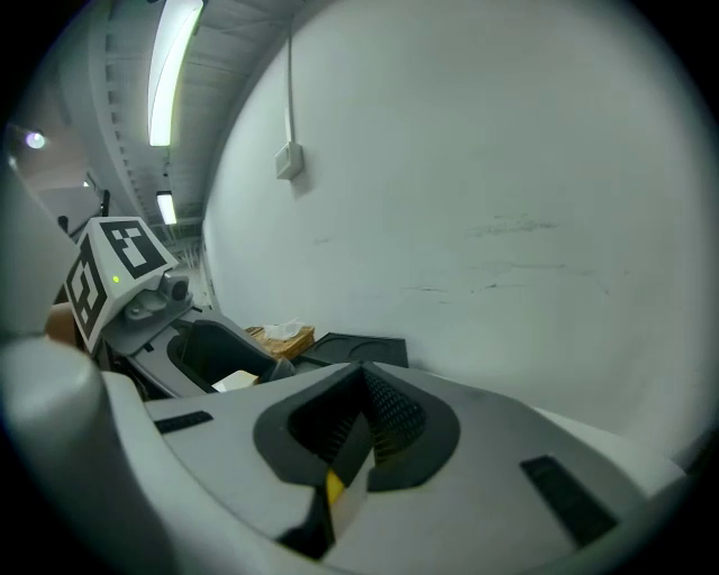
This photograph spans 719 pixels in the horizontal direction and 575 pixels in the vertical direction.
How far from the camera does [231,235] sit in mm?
1035

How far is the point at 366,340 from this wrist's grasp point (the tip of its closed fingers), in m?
0.26

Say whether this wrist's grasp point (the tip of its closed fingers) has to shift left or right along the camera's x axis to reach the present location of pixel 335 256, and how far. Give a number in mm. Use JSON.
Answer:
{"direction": "left", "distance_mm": 58}

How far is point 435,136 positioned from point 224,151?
6.014ft

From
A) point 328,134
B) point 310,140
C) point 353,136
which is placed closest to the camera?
point 353,136

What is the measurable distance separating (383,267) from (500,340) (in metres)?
0.25

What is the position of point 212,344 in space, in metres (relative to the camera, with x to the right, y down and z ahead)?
(-0.149, 0.061, 0.133)

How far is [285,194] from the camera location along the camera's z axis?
50.4 centimetres

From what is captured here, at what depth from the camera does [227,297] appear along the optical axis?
1.61 meters

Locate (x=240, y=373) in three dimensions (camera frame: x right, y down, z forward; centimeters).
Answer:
(-36.4, 27.1, 41.5)

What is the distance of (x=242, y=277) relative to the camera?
102.1 centimetres

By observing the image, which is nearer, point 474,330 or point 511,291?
point 511,291

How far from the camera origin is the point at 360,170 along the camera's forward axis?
323 millimetres

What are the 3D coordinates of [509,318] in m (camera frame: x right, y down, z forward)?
(0.233, 0.055, 0.215)

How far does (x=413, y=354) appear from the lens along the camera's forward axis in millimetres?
336

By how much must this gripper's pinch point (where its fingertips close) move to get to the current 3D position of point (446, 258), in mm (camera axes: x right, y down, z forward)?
(148, -95, 157)

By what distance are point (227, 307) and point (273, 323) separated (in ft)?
5.14

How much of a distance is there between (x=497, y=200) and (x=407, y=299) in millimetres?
227

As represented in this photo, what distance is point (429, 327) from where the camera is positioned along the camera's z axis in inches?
12.01

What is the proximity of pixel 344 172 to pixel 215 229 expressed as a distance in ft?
6.70

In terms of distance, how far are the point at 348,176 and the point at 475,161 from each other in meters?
0.26

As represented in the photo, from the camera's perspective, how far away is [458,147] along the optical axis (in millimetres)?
205

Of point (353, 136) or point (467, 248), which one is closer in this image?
point (467, 248)

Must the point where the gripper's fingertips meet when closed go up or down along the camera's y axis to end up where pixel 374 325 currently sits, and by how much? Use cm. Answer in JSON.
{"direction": "down", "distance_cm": 4.3}

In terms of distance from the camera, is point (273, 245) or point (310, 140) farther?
point (273, 245)

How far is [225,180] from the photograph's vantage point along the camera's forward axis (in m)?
1.02

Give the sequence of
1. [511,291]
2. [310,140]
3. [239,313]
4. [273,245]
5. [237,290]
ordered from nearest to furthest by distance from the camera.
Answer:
1. [511,291]
2. [310,140]
3. [273,245]
4. [237,290]
5. [239,313]
